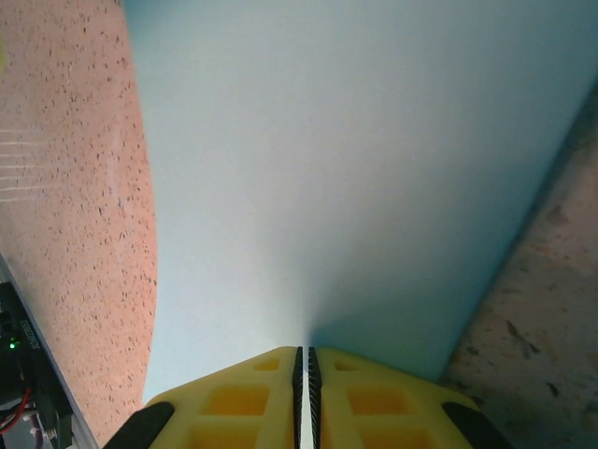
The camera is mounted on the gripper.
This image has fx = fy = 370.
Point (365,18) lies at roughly 2.8 inches from the camera.
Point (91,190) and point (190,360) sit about 4.4 inches from each other.
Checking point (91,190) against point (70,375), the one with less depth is point (91,190).
